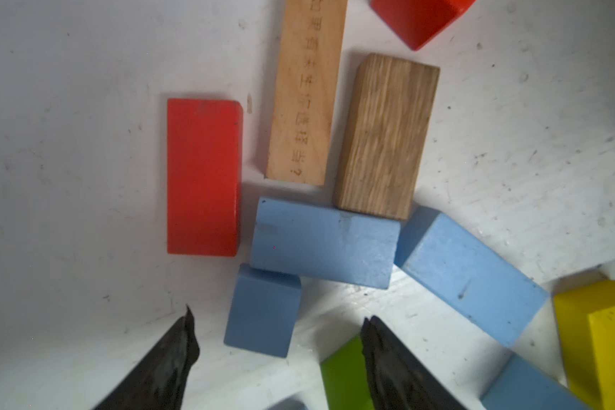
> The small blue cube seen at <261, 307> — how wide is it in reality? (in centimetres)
Around 2.9 centimetres across.
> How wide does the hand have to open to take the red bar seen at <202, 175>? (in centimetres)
I'd say 3.1 centimetres.
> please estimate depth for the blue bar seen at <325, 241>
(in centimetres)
Estimated at 10.2 centimetres.
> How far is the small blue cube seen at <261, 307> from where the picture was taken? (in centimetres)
It's roughly 10.4 centimetres from the lens.
